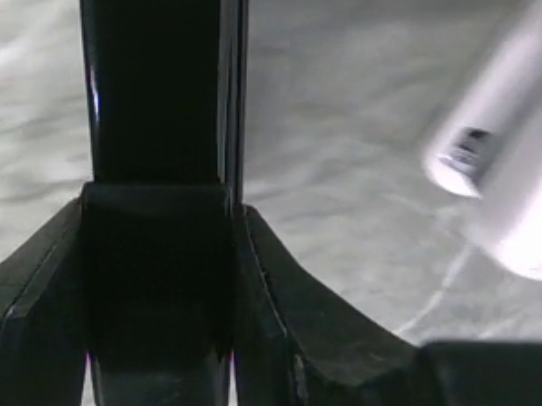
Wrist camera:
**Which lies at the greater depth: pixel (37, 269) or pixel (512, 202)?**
Pixel (512, 202)

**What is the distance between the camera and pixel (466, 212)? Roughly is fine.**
243 millimetres

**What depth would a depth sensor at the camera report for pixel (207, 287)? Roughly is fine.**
130 millimetres

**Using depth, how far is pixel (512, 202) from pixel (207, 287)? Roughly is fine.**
88 millimetres

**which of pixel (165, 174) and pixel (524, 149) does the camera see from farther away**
Pixel (524, 149)

